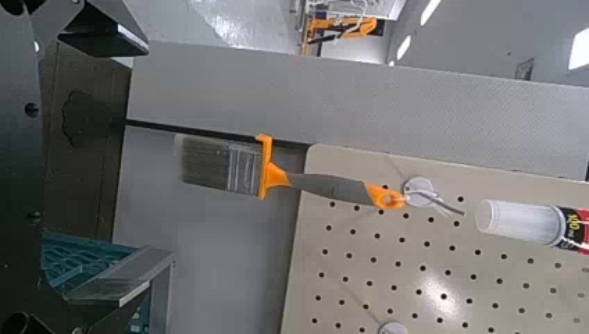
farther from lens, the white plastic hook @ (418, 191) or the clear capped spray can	the white plastic hook
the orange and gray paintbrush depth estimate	30.2 cm
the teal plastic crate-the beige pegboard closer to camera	the teal plastic crate
